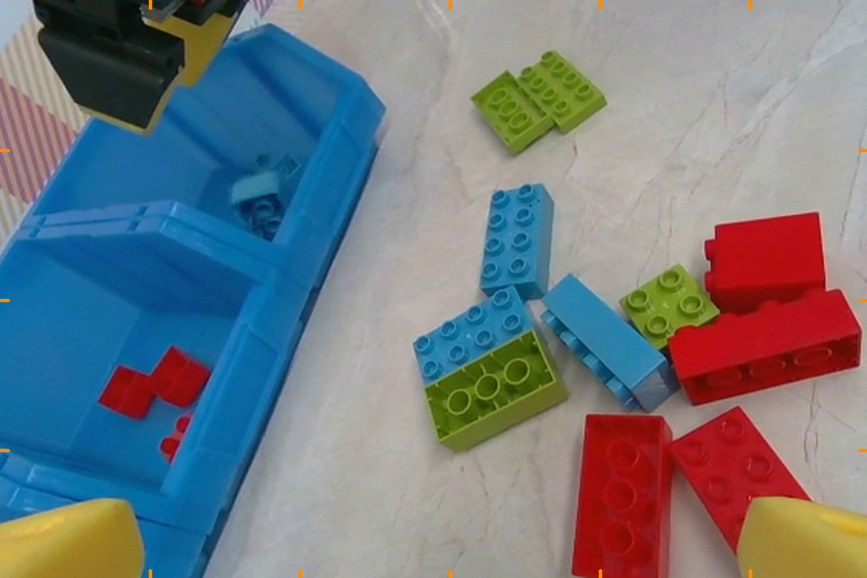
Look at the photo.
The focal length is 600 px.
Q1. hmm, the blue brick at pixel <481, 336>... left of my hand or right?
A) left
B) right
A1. B

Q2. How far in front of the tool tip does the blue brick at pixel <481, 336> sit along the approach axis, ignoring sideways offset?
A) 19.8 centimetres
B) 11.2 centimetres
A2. A

